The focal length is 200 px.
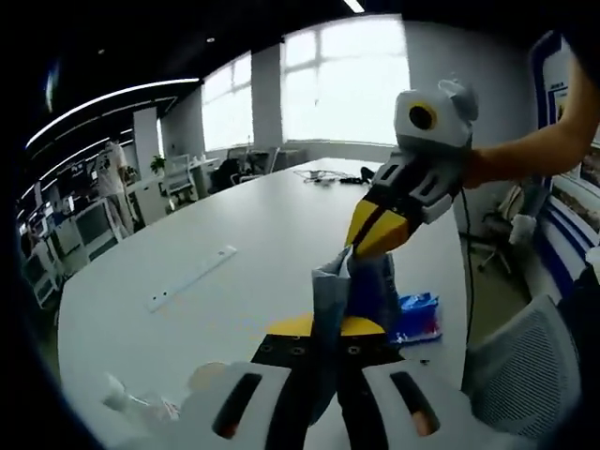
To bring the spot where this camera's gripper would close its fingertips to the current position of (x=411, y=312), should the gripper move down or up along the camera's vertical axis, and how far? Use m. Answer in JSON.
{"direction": "down", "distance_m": 0.083}

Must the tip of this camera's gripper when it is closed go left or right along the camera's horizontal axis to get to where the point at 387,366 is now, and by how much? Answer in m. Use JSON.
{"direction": "right", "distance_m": 0.027}

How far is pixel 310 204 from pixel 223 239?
0.37 metres

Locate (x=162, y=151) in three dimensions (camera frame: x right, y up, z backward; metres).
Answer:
(-4.587, 2.333, -4.083)

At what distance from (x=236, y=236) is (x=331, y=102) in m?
2.26

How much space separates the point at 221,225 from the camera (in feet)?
2.12

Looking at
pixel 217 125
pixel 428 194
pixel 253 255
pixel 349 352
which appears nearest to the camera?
pixel 349 352

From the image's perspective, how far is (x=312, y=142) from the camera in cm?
240.7

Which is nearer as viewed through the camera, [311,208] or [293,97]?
[311,208]

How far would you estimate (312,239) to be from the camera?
0.55 meters

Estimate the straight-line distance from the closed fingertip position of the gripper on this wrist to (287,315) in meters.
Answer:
0.23

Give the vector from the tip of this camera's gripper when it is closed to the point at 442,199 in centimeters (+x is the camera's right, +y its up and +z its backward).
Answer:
(10.5, 7.7, -1.6)

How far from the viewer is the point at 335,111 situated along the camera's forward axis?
2.13m

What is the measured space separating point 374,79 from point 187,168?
2870mm

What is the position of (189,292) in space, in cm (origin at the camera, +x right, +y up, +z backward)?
(-29.1, -13.6, -36.1)

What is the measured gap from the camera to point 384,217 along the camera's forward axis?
0.15 metres

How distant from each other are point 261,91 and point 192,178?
1753mm

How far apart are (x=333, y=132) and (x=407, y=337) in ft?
8.09

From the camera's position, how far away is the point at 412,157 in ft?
0.57

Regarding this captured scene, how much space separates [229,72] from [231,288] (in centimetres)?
392.5

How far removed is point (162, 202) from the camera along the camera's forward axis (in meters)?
2.22

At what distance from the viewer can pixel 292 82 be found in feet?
7.15

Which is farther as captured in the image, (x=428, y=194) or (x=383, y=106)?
(x=383, y=106)

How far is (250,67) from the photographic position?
2200 millimetres

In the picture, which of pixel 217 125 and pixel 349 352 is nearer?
pixel 349 352

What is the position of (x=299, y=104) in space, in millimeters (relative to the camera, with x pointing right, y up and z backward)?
(-274, 1723, -2297)

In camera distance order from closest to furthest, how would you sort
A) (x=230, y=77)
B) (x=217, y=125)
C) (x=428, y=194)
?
1. (x=428, y=194)
2. (x=230, y=77)
3. (x=217, y=125)
